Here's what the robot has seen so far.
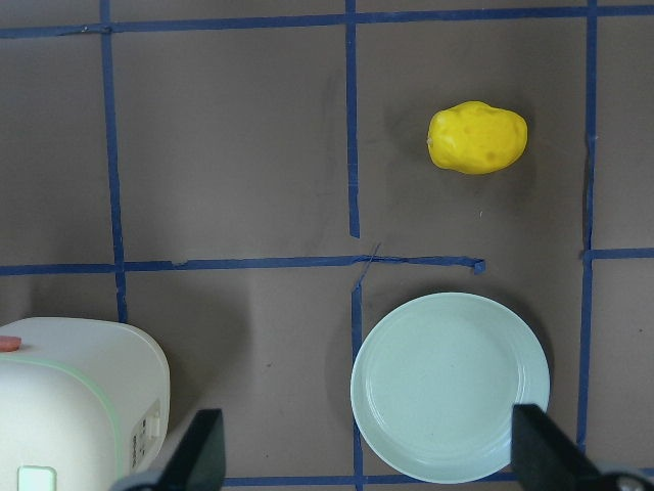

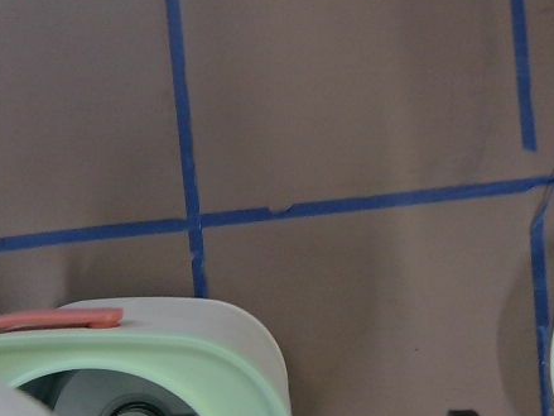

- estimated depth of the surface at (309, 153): 16.5 inches
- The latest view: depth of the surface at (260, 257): 16.6 inches
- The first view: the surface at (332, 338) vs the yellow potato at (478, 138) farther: The surface at (332, 338)
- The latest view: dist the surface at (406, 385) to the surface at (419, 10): 10.6 inches
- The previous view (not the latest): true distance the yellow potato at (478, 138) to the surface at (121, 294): 15.3 inches
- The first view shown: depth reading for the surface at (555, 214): 18.8 inches
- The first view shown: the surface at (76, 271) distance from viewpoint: 19.4 inches
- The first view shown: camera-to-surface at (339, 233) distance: 19.1 inches
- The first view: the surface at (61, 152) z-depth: 18.9 inches
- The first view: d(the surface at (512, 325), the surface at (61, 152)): 19.2 inches
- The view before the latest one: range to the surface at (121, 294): 19.4 inches
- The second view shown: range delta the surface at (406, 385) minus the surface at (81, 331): 6.0 inches
